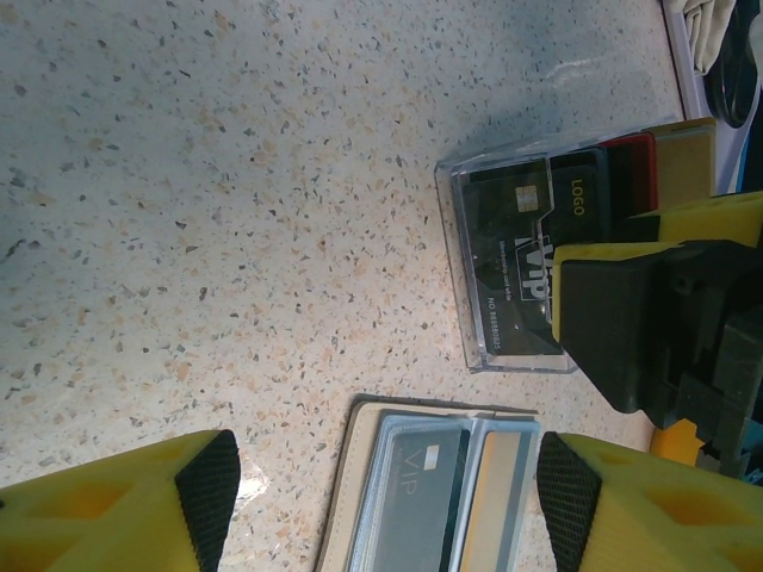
Question: left or right to line up w/ the dark VIP credit card seen at (420, 509)?
Answer: Going by the photo, right.

Question: How far ahead of the fingertips is the dark VIP credit card seen at (420, 509), measured along the gripper's pointing direction? [m]
Answer: About 0.072 m along the axis.

Question: How big a vertical shift, in the tool frame, aims the gripper at the dark VIP credit card seen at (420, 509)? [m]
Answer: I'd say 0.112 m down.

